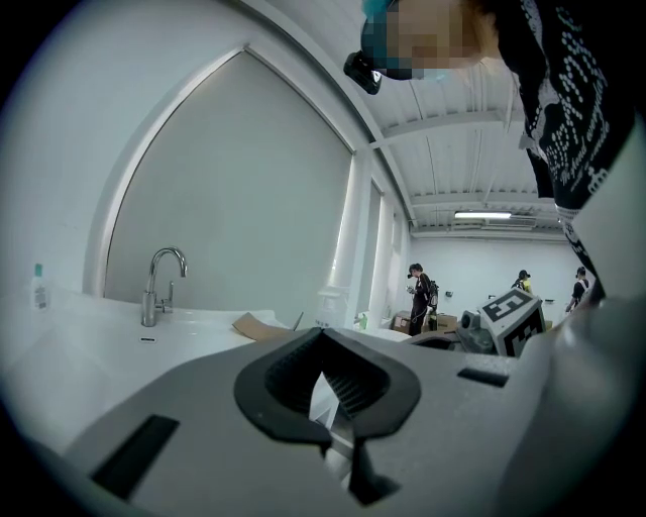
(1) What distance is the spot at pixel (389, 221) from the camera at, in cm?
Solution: 234.9 centimetres
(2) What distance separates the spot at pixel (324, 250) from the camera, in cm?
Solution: 135.8 centimetres
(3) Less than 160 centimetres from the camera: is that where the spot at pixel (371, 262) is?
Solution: nope
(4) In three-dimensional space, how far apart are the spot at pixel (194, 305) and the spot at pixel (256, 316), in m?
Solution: 0.323 metres
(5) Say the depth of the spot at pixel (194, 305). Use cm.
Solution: 57.7 centimetres
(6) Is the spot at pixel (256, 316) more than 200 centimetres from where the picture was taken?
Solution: nope
